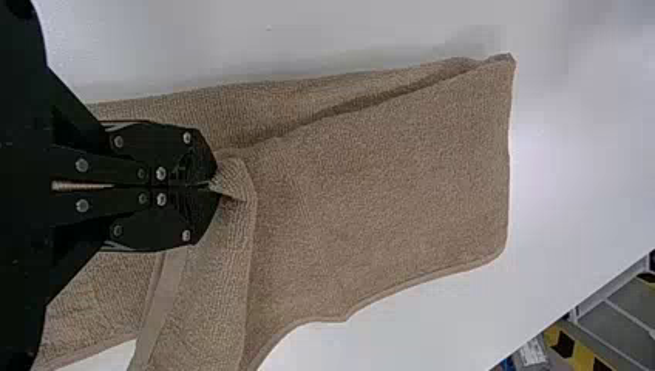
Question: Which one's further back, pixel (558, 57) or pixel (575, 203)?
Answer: Pixel (575, 203).

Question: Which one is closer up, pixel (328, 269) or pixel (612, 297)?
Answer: Pixel (328, 269).

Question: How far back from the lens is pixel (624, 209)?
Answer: 40.3 cm.

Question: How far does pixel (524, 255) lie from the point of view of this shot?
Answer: 37.1 cm.

